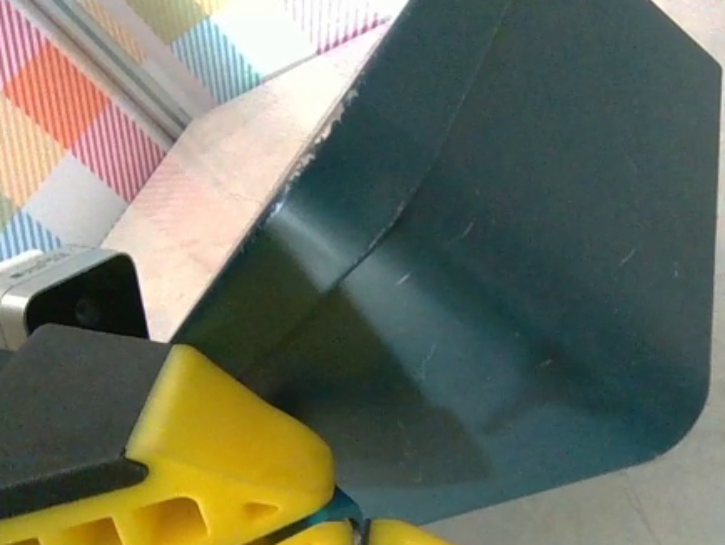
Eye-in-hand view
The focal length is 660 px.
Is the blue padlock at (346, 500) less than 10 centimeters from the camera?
No
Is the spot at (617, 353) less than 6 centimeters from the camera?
No
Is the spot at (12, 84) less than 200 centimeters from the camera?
Yes
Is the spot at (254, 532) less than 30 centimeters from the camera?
Yes
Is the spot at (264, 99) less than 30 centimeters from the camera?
No
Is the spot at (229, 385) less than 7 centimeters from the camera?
No
